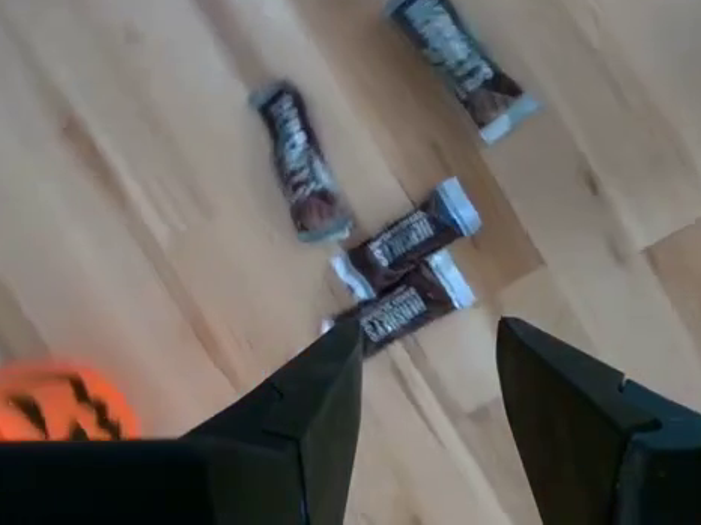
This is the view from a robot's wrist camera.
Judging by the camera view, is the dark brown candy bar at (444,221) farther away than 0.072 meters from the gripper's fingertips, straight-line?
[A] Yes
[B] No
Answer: A
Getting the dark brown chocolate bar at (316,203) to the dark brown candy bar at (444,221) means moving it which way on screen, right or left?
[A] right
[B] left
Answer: A
